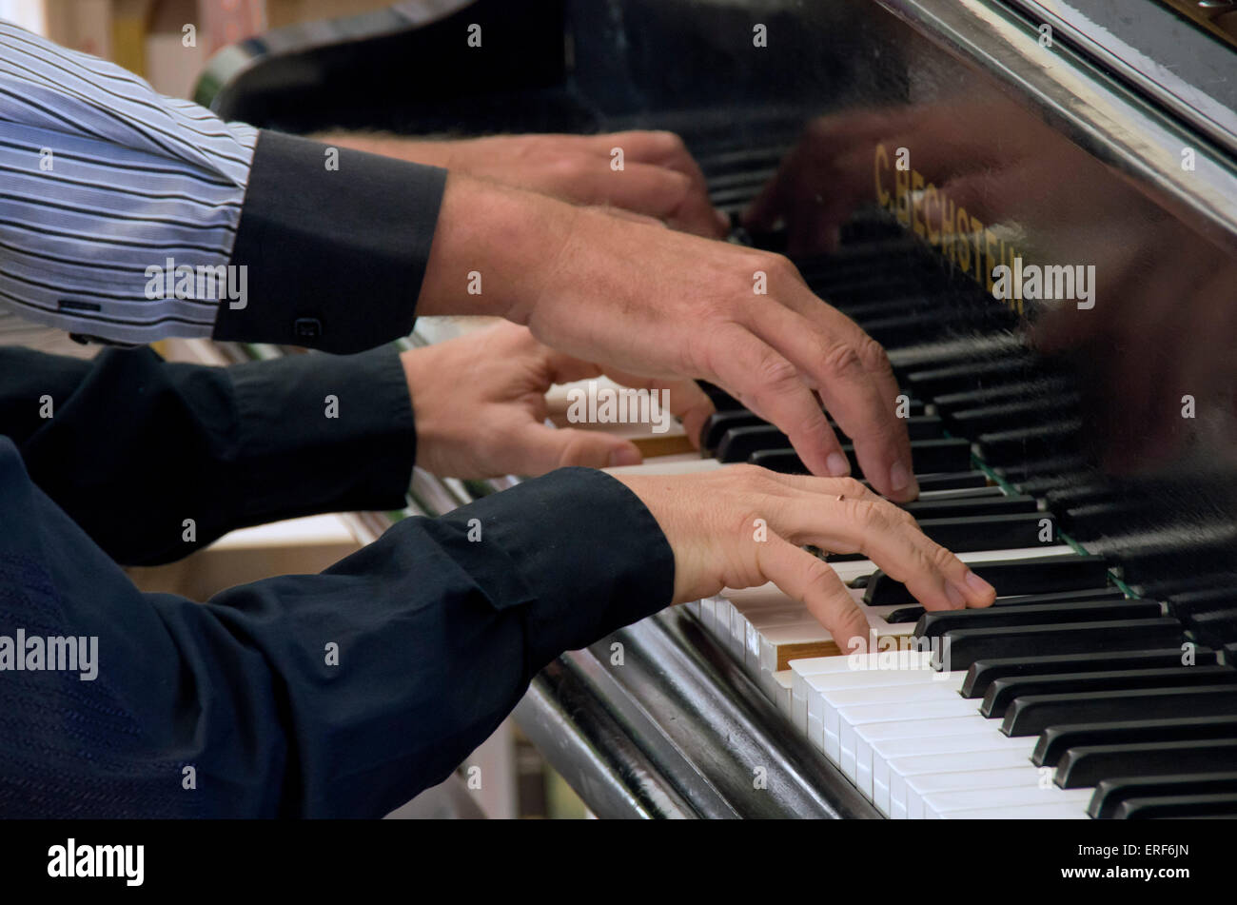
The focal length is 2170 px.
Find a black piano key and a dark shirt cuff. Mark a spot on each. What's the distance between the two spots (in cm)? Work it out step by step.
Black piano key: pixel (1010, 577), depth: about 77.2 cm
Dark shirt cuff: pixel (564, 558), depth: about 73.1 cm
Difference across the image: about 15.8 cm
Depth difference = 77.2 - 73.1 = 4.1 cm
Distance = sqrt(difference across the image^2 + depth difference^2) = sqrt(15.8^2 + 4.1^2) = 16.3 cm
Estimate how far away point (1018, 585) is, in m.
0.771
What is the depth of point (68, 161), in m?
0.841
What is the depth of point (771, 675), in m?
0.748
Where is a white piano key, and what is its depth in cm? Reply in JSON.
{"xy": [1009, 801], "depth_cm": 66.1}
